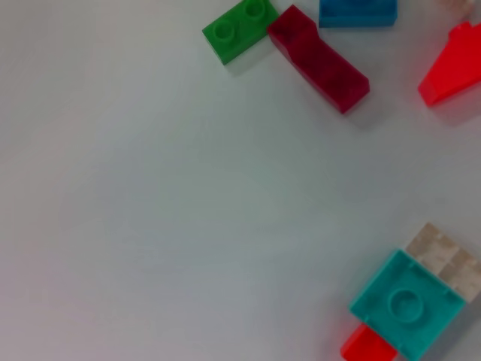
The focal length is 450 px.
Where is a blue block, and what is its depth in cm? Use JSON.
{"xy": [404, 304], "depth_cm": 18.0}
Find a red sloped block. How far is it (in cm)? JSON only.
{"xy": [336, 79], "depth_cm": 19.2}
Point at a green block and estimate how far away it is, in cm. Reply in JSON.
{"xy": [243, 25], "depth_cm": 20.1}
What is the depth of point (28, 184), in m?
0.21
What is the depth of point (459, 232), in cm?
18.8
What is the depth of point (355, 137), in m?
0.20
